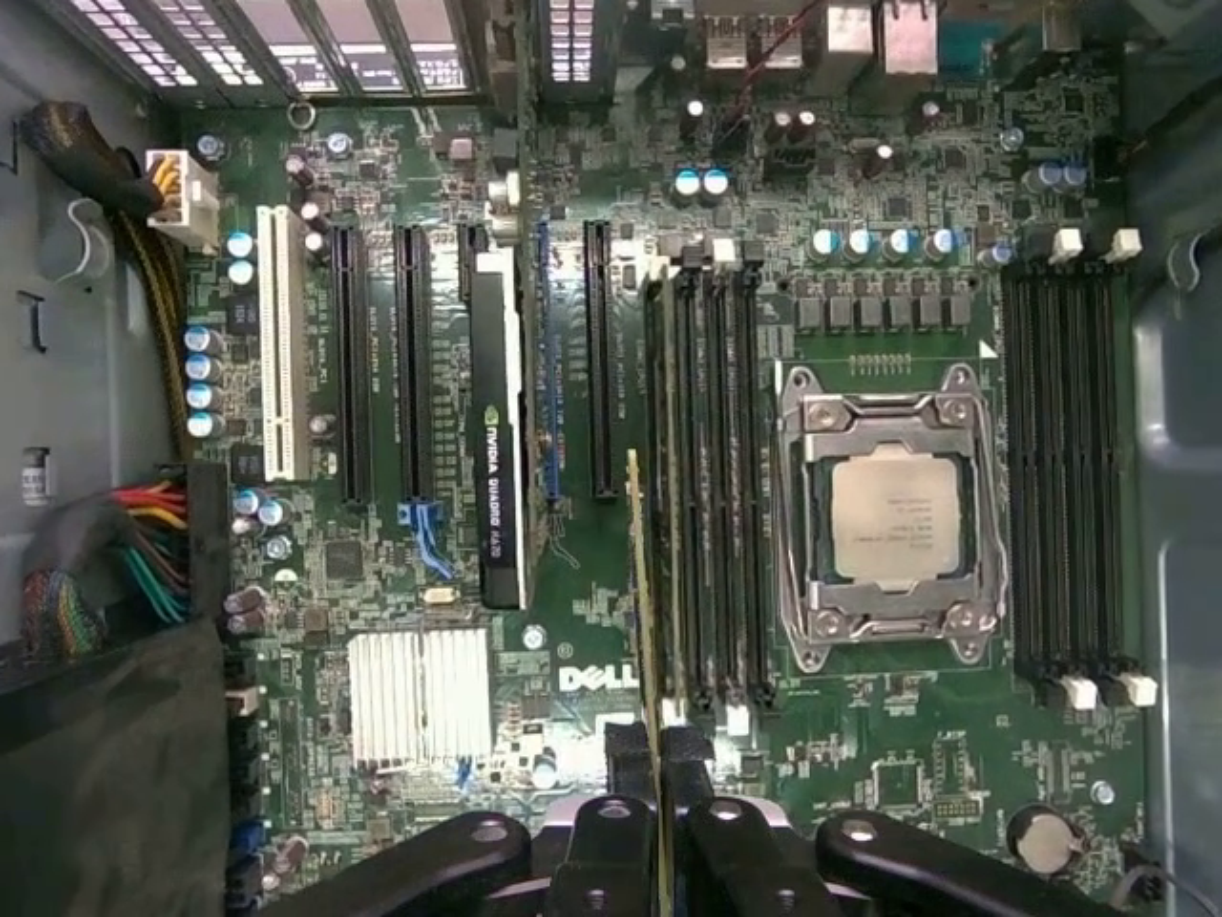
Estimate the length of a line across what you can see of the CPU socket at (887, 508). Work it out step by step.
Actual size ≈ 8.2 cm
Opposite edges: (882, 393), (893, 638)
Size in the image = √((893 - 882)² + (638 - 393)²) = 245 px
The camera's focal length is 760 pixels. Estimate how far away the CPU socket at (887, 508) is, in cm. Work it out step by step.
Depth = focal length · actual size / size in the image = 760 · 8.2 / 245 = 25.4 cm
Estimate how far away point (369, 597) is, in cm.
25.0
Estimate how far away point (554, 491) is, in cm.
25.1
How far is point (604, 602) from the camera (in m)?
0.25
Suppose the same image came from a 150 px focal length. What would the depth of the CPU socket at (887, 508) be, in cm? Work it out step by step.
Depth = focal length · actual size / size in the image = 150 · 8.2 / 245 = 5.0 cm
